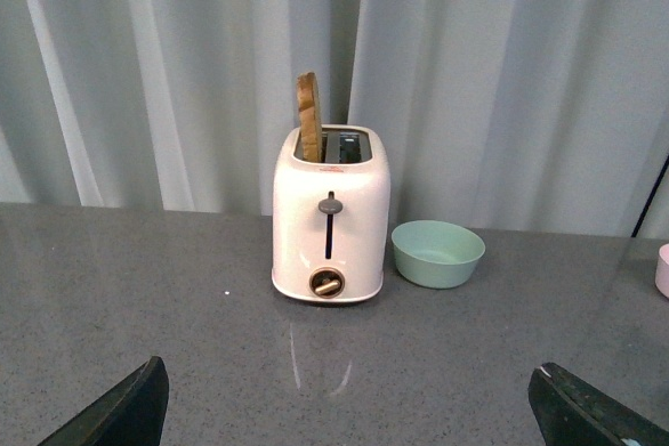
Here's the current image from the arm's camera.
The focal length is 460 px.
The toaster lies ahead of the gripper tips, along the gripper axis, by 34.3 centimeters.
